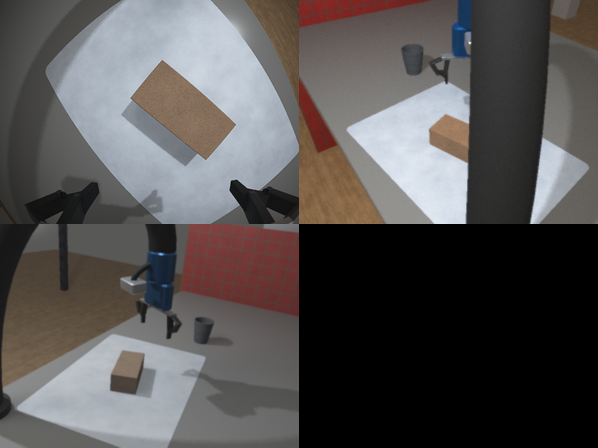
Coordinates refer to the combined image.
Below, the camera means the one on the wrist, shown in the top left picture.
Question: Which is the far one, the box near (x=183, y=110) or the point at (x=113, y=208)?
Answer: point at (x=113, y=208)

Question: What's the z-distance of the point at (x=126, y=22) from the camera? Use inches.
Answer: 9.5

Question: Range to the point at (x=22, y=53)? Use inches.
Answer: 10.7

